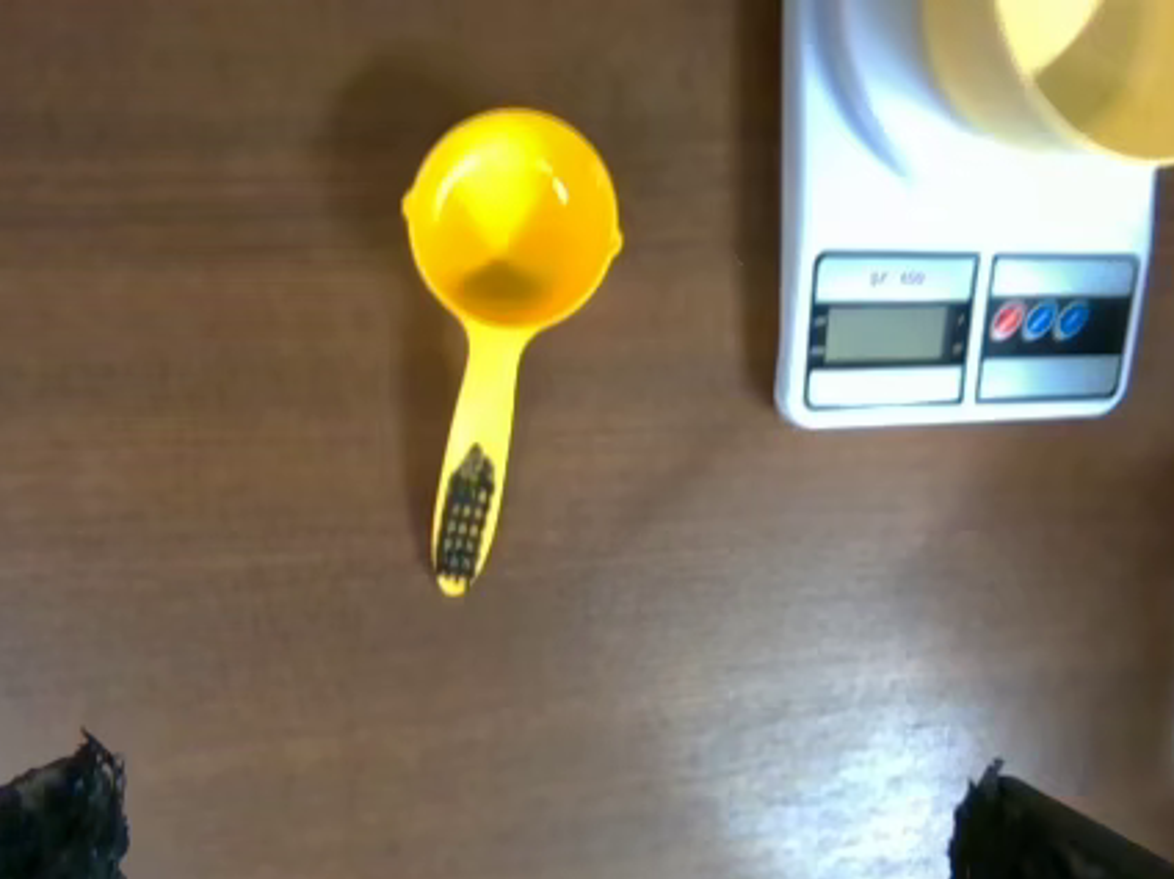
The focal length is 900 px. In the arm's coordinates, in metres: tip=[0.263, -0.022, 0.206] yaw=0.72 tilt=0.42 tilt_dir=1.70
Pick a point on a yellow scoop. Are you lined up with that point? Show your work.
Yellow scoop: pixel (512, 211)
Where the gripper would land: (395, 527)
Error right in the image ≈ 0.038 m
Error up in the image ≈ 0.105 m
Image right, in the arm's axes = (cos(yaw), sin(yaw)) = (cos(0.72), sin(0.72)) = (0.752, 0.659)
Image up, in the arm's axes = (-sin(yaw), cos(yaw)) = (-0.659, 0.752)
Move = error right × image right + error up × image up = 0.038 × (0.752, 0.659) + 0.105 × (-0.659, 0.752) = (-0.041, 0.104) m
Target = tip + move = (0.263, -0.022) + (-0.041, 0.104) = (0.222, 0.082) m
Length of the move = √((-0.041)² + 0.104²) = 0.112 m
Lined up (within 0.02 m)? 0.112 ≥ 0.02, so no
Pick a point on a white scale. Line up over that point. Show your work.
White scale: pixel (968, 239)
Where the gripper would land: (395, 527)
Error right in the image ≈ 0.204 m
Error up in the image ≈ 0.103 m
Image right, in the arm's axes = (cos(yaw), sin(yaw)) = (cos(0.72), sin(0.72)) = (0.752, 0.659)
Image up, in the arm's axes = (-sin(yaw), cos(yaw)) = (-0.659, 0.752)
Move = error right × image right + error up × image up = 0.204 × (0.752, 0.659) + 0.103 × (-0.659, 0.752) = (0.086, 0.212) m
Target = tip + move = (0.263, -0.022) + (0.086, 0.212) = (0.349, 0.190) m
Length of the move = √(0.086² + 0.212²) = 0.229 m
Already lined up (within 0.02 m)? 0.229 ≥ 0.02, so no
